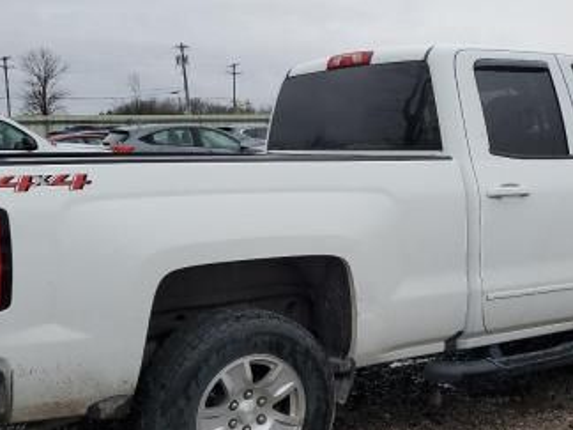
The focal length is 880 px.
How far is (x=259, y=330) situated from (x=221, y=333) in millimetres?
156

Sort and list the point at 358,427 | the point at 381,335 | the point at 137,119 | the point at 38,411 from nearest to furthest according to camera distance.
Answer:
the point at 38,411 < the point at 381,335 < the point at 358,427 < the point at 137,119

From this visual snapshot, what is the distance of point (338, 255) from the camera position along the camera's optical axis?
369 cm

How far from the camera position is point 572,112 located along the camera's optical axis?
4.59 metres

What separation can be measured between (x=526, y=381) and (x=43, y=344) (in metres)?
3.17

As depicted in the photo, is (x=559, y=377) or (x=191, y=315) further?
(x=559, y=377)

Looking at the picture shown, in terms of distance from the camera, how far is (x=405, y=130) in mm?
4359

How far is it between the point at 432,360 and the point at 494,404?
83 centimetres

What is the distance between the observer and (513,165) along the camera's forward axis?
4215mm

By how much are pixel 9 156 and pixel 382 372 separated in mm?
2830

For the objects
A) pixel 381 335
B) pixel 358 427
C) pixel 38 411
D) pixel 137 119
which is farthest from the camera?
pixel 137 119

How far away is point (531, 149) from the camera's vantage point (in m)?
4.39

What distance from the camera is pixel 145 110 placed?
203 ft

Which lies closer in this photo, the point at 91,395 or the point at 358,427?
the point at 91,395

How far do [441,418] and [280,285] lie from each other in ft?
4.44

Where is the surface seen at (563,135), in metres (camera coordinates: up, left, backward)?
(0.42, -1.45, -4.52)

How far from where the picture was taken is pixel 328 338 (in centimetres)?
402

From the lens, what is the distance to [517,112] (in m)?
4.43

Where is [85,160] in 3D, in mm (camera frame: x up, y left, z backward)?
(195, 724, -3297)

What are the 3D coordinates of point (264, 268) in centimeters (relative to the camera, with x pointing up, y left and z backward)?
(-23, 9, -386)

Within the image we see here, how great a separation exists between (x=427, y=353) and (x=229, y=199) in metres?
1.29

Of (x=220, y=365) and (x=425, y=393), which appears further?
(x=425, y=393)

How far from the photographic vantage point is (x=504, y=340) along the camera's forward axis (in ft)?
14.0
